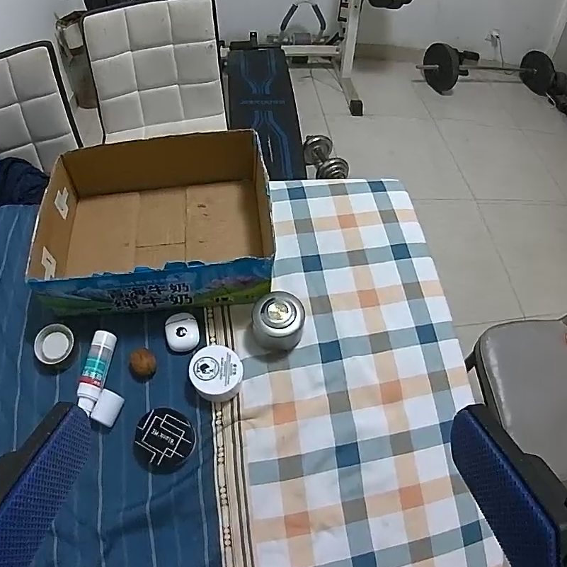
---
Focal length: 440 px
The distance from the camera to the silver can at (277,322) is 53.5 cm.
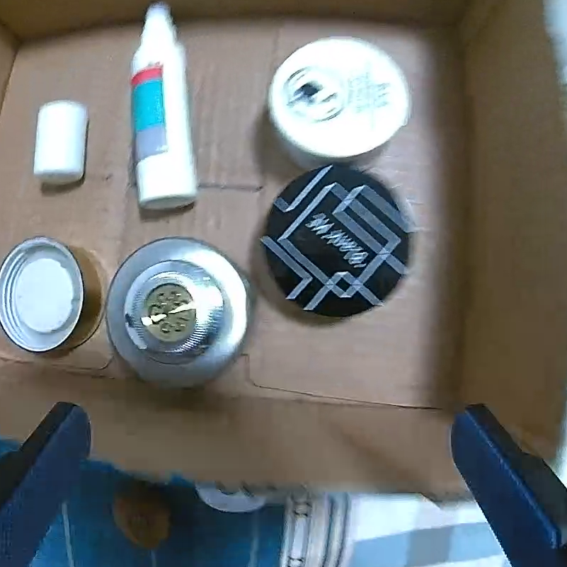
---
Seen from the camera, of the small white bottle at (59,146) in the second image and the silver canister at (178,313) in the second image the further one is the small white bottle.
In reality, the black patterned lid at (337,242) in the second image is 6.7 cm wide.
